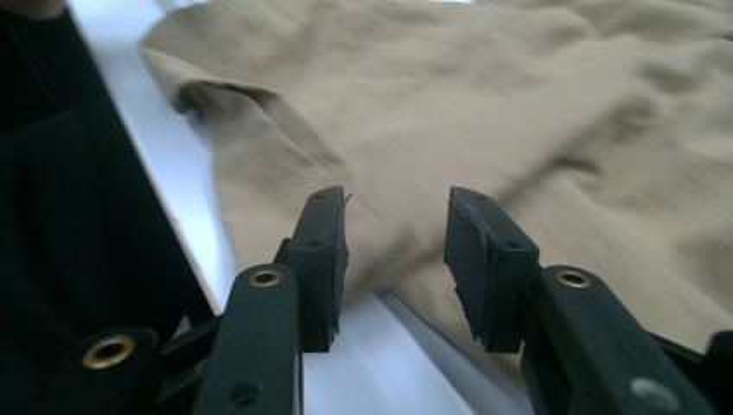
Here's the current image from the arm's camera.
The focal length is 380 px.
Quick one: depth of the shorts at (519,104)? (in centimetres) -> Around 23.9 cm.
Quick one: depth of the spot at pixel (676,189)? (in centimetres) -> Around 20.1 cm.
Quick one: depth of the spot at pixel (490,222)? (in centimetres) -> Around 8.5 cm.
Quick one: depth of the spot at pixel (486,372)? (in centimetres) -> Around 13.9 cm.
Quick one: depth of the spot at pixel (682,153)? (in centimetres) -> Around 21.5 cm.
Quick one: depth of the spot at pixel (699,178)? (in centimetres) -> Around 20.2 cm.
Which lies at the greater depth: the spot at pixel (197,270) or the spot at pixel (509,170)? -> The spot at pixel (509,170) is deeper.
What's the distance between the shorts at (519,104) and the spot at pixel (682,153)? (in centimetres) -> It comes to 9.4 cm.
